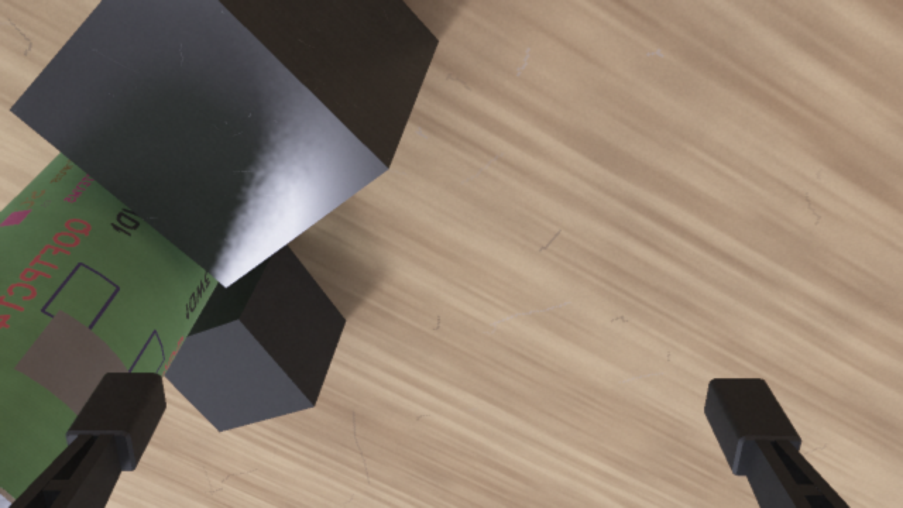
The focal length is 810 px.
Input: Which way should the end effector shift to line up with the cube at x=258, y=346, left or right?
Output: left
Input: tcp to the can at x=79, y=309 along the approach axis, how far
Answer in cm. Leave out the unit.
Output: 3.8
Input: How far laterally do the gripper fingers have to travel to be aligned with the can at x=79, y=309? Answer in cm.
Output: left: 7.4
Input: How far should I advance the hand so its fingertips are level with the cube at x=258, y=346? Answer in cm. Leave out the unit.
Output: 9.7
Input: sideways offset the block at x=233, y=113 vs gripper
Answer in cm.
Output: left: 4.1
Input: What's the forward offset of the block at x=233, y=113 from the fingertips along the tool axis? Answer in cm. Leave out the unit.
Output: 5.1
